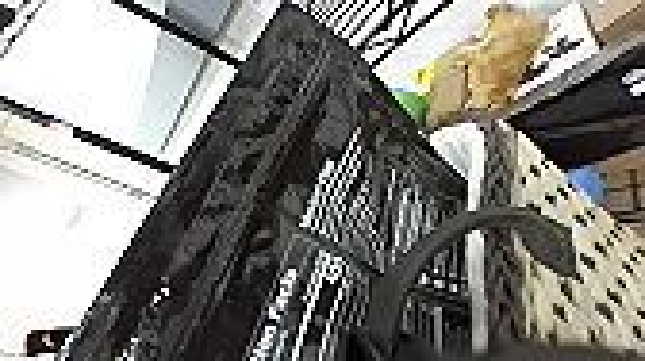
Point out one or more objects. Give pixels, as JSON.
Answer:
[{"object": "black printed box", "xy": [289, 193]}]

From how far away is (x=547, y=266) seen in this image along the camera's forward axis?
0.582ft
